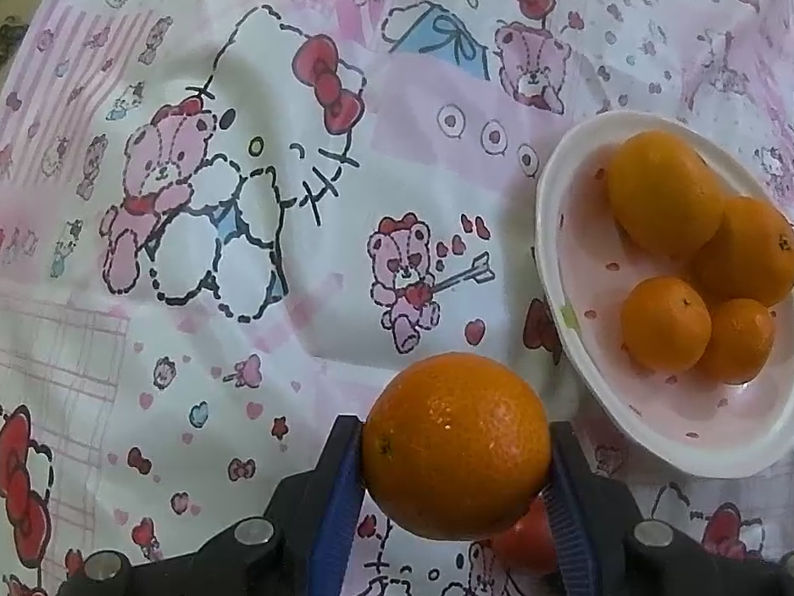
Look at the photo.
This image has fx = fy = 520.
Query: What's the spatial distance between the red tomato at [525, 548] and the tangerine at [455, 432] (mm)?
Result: 104
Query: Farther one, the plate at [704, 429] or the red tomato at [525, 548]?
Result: plate
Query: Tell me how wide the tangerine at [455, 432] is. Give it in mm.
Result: 39
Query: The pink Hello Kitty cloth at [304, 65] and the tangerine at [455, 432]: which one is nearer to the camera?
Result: tangerine
